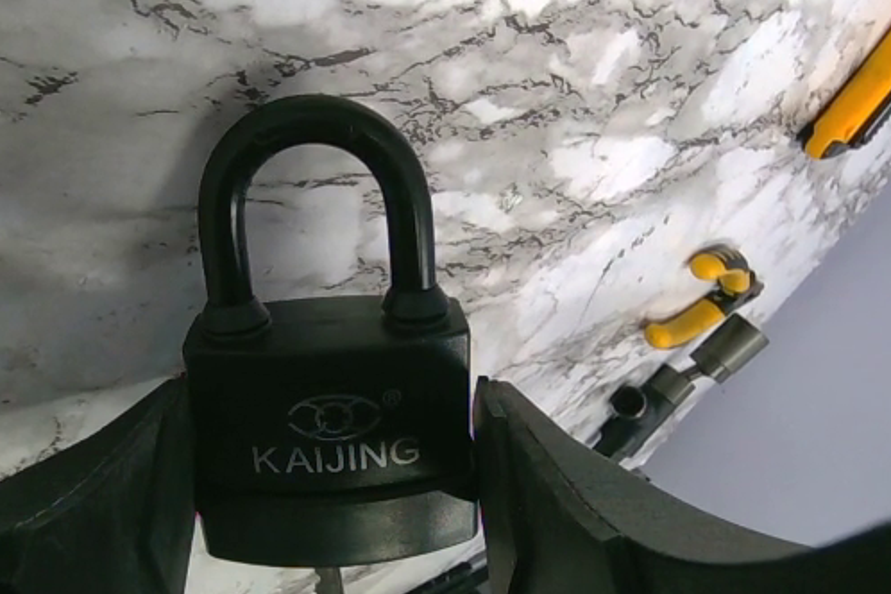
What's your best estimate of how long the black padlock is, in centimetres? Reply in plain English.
In real life, the black padlock is about 8.8 cm long.
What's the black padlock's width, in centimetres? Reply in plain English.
In reality, the black padlock is 5.0 cm wide.
